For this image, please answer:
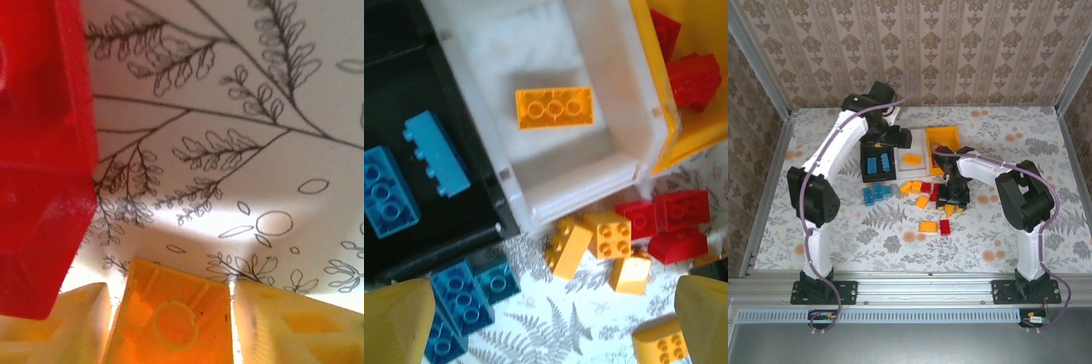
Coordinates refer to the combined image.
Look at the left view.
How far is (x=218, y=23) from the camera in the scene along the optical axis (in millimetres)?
50

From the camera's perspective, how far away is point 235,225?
0.254 feet

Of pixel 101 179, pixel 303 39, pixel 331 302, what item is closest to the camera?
pixel 303 39

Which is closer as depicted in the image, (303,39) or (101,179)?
(303,39)

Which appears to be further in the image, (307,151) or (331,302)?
(331,302)

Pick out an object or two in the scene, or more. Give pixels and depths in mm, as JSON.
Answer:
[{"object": "orange lego", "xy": [174, 322], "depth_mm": 80}]

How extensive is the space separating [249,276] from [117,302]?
4.7 centimetres

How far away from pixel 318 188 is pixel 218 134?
2.7 cm

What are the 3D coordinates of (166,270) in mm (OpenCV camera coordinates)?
(-5, 27, 89)

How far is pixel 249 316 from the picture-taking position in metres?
0.074

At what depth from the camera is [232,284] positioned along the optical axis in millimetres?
90

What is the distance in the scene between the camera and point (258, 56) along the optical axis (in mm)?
52

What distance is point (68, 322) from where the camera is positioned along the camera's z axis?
6.6 centimetres

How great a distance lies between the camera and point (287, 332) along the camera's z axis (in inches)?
2.43

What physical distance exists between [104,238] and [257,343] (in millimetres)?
48

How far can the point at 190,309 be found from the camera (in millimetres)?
83

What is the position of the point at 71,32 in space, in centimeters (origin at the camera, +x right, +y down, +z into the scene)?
(-1.2, -1.6, 3.2)
